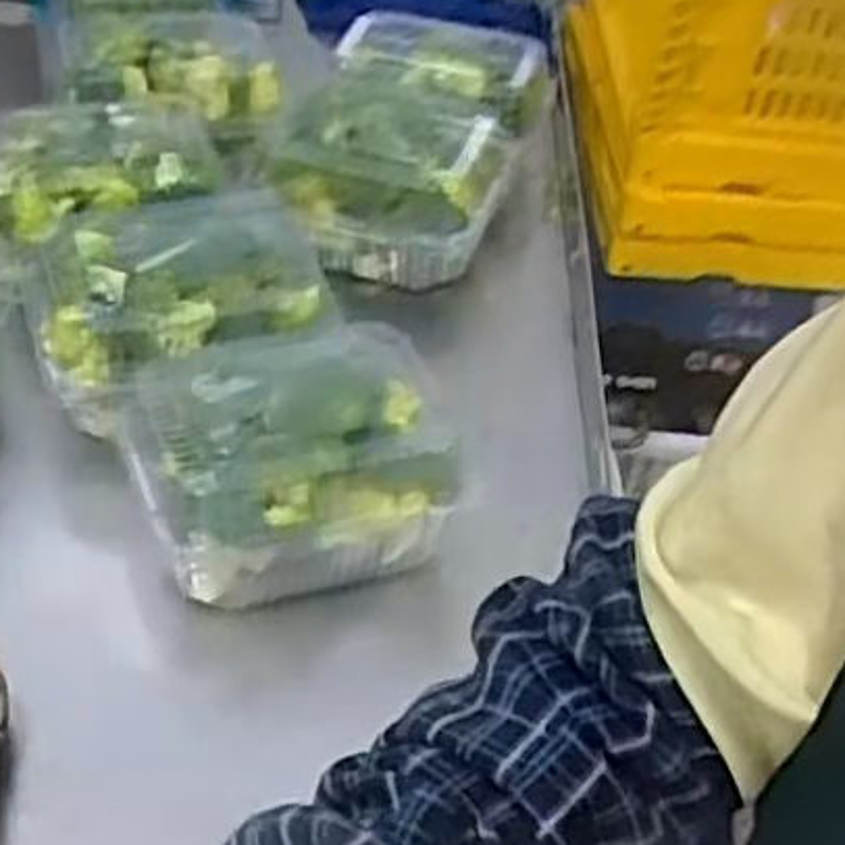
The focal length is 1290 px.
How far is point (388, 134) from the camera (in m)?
0.914
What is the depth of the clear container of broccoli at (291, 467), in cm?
70.0
